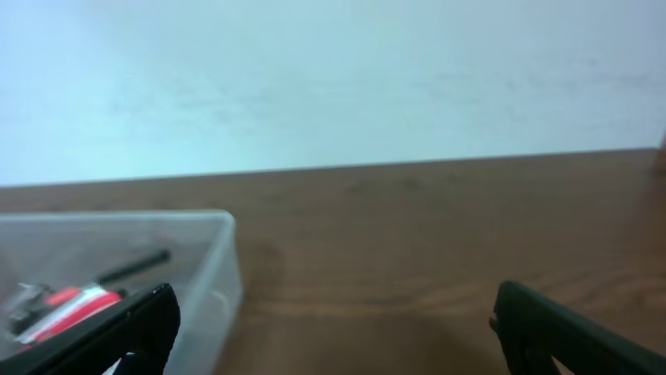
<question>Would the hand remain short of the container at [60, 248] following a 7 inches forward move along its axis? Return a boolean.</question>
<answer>True</answer>
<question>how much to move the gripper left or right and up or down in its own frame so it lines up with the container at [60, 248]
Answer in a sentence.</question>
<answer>Move the gripper 12.7 inches to the left and 6.4 inches down.</answer>
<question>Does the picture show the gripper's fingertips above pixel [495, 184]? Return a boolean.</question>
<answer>False.</answer>
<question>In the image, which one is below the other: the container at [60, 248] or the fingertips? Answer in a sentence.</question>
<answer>In the image, the fingertips are below the container at [60, 248].</answer>
